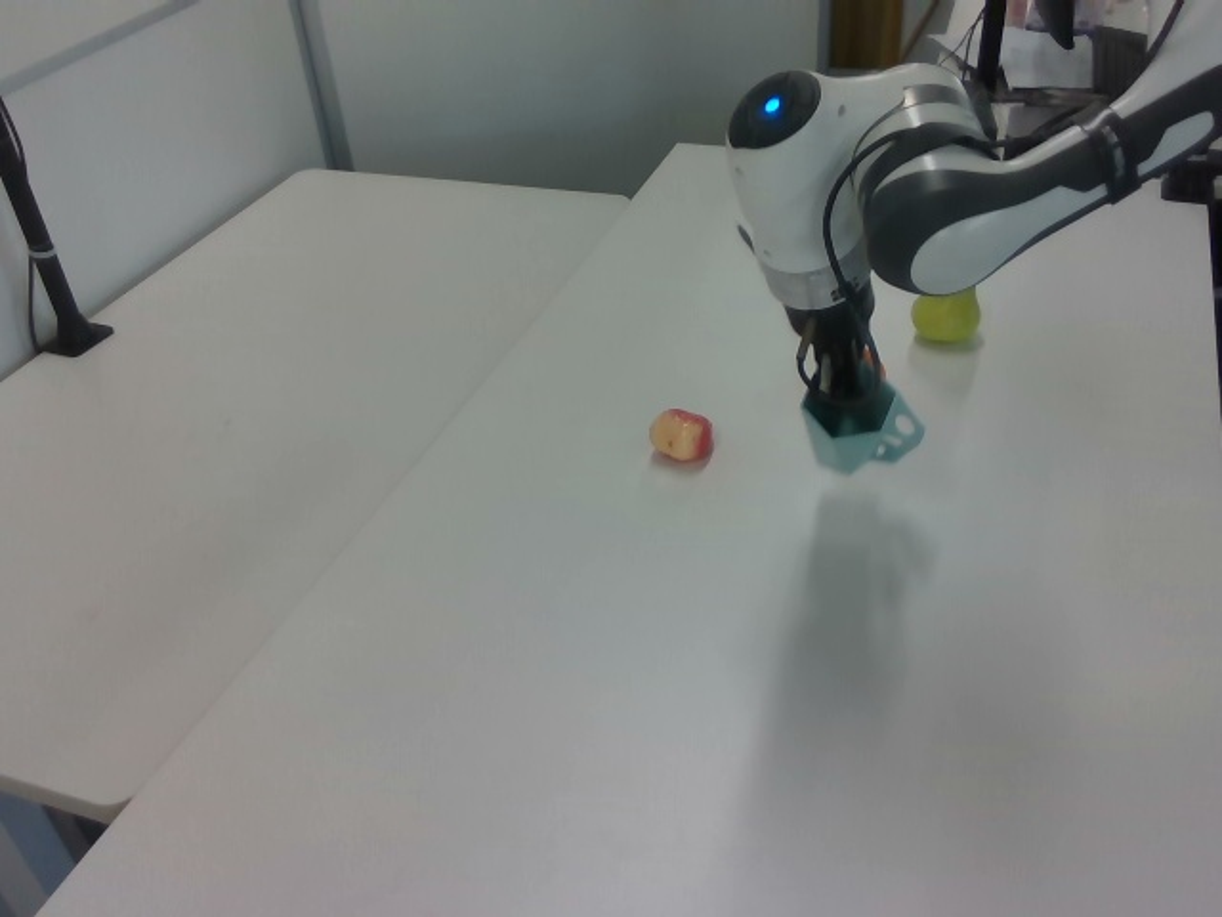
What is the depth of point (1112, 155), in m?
0.75
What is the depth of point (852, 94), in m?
0.81
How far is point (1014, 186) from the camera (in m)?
0.76
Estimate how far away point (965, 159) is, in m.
0.77
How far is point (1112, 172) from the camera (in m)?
0.76
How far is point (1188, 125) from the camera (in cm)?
74.4
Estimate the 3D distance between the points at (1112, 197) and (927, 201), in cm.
13.0
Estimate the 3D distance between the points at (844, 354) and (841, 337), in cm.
3.9
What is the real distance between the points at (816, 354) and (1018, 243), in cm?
24.0
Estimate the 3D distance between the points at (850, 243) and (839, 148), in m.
0.09
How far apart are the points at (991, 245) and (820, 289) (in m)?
0.17
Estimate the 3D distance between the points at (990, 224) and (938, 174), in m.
0.05
